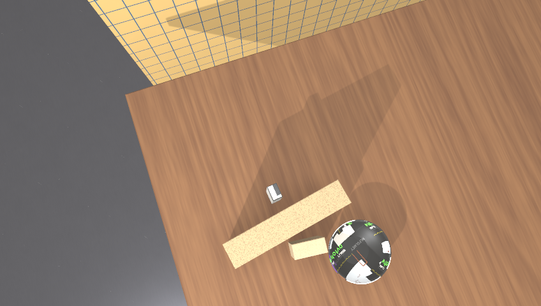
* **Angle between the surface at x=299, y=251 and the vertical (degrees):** 90
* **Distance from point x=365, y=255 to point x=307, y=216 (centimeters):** 15.5
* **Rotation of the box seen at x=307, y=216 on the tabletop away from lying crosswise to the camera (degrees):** 29
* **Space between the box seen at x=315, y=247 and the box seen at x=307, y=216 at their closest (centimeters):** 1.1
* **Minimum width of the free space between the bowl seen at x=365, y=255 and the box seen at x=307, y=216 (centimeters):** 2.6
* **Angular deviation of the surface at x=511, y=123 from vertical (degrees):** 90
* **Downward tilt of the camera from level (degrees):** 79
